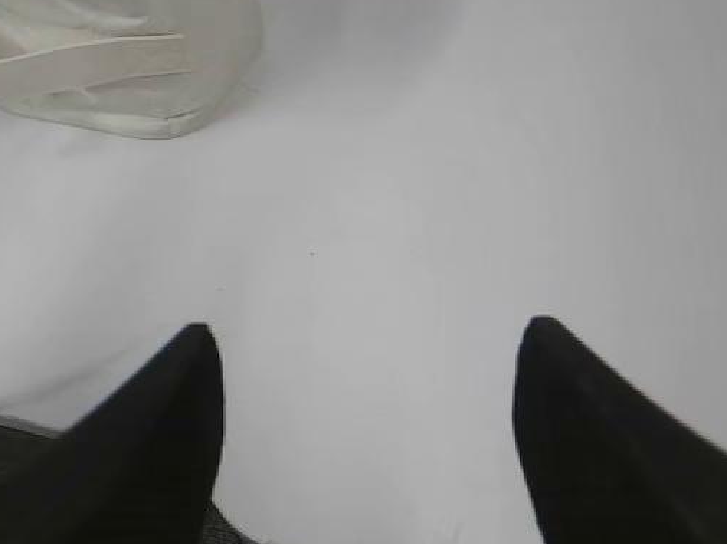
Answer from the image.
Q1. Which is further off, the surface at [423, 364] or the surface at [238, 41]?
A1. The surface at [238, 41] is the more distant one.

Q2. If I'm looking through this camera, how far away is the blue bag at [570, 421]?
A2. I don't see any blue bag in this image.

